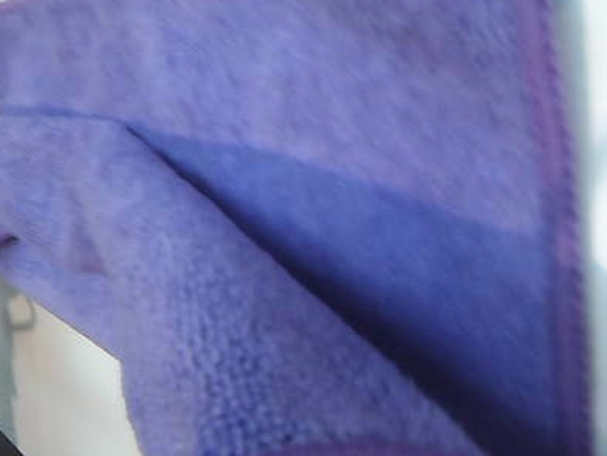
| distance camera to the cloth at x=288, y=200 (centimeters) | 17.2 |
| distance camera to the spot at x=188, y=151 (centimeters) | 20.1 |
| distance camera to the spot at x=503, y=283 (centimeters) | 13.0 |
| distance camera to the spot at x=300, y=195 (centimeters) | 16.8 |
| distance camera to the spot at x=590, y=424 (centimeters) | 12.6 |
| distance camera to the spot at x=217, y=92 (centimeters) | 18.3 |
